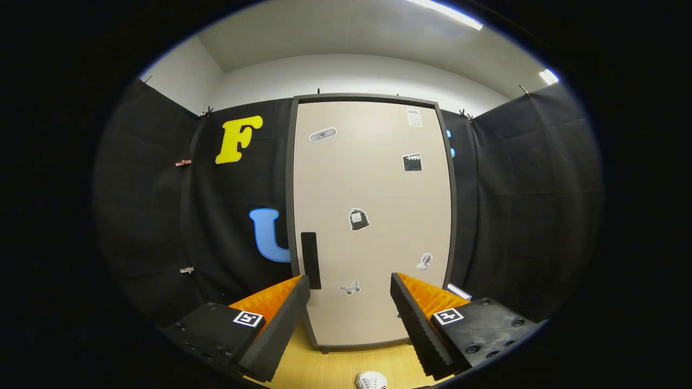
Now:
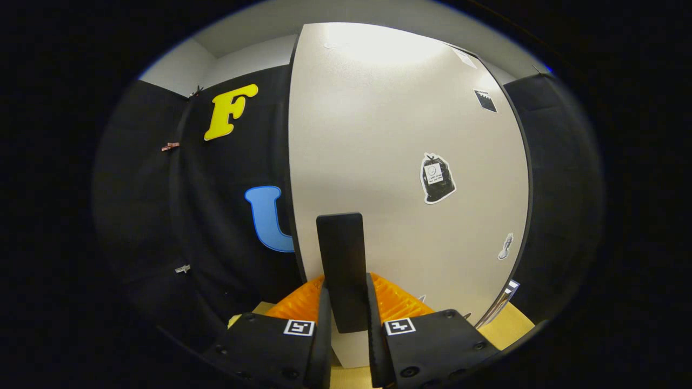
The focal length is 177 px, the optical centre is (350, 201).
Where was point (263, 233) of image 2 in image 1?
[262, 246]
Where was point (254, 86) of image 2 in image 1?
[259, 118]
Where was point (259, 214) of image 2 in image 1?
[260, 231]
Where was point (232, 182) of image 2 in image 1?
[238, 201]
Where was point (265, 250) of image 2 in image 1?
[263, 260]
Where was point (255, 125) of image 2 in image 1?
[260, 155]
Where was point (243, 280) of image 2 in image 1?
[240, 283]
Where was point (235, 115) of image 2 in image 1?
[243, 145]
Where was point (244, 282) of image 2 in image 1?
[241, 285]
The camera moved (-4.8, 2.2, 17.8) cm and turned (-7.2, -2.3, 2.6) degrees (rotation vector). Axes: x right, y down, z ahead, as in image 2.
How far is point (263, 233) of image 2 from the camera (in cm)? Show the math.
In image 1: (262, 246)
Lens distortion: too large to triangulate
Estimated depth ≈ 61.5 cm
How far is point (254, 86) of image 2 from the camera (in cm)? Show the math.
In image 1: (259, 118)
Lens distortion: too large to triangulate
Estimated depth ≈ 56.2 cm
